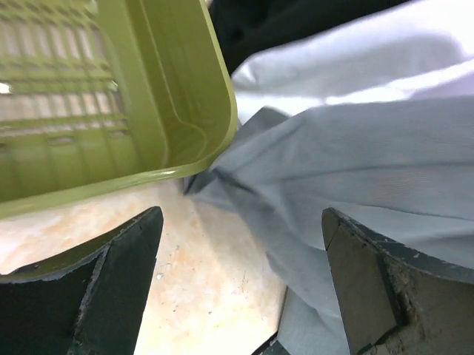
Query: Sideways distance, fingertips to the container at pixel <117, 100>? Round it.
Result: Left 17cm.
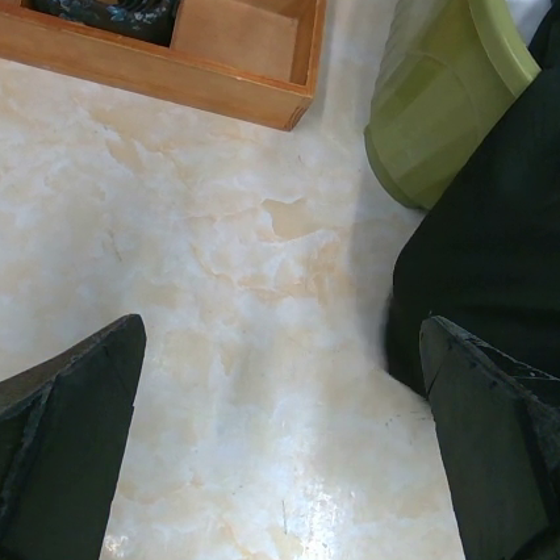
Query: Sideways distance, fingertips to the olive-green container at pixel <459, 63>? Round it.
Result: Right 8cm.
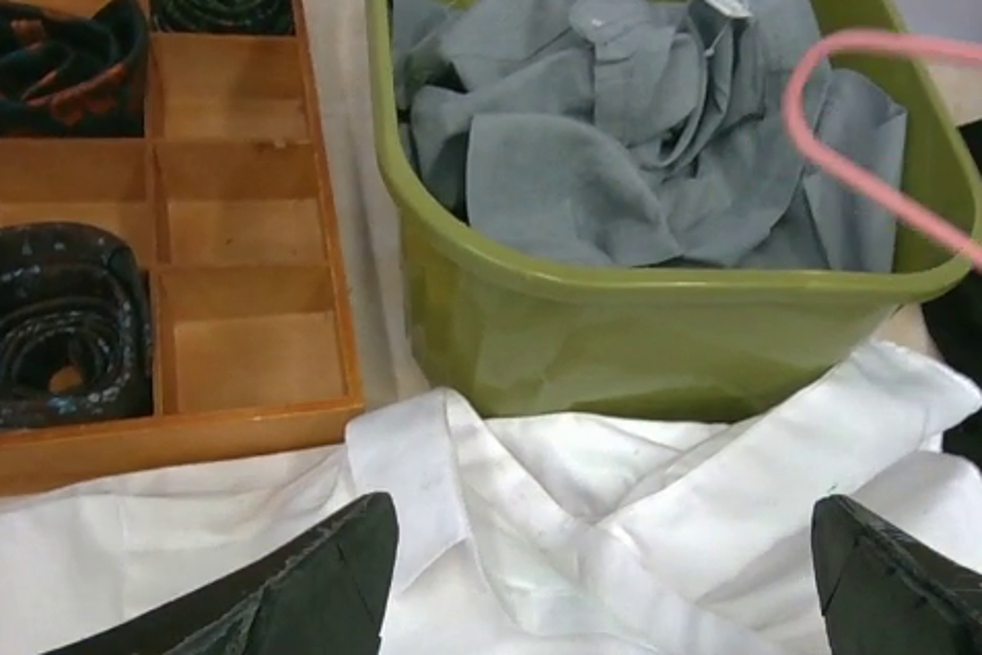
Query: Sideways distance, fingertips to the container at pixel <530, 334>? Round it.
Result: Left 3cm.
